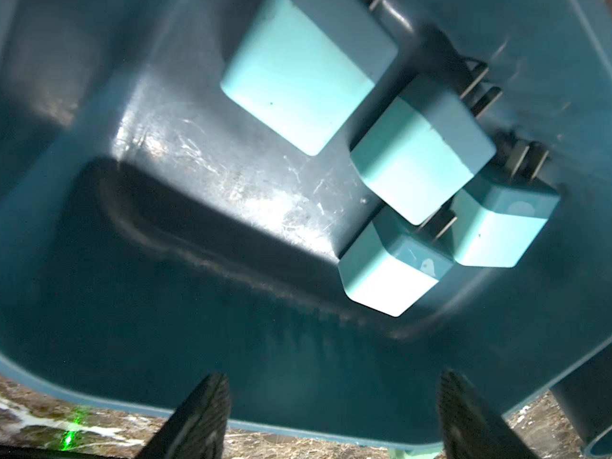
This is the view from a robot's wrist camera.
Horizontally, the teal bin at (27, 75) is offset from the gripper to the left.
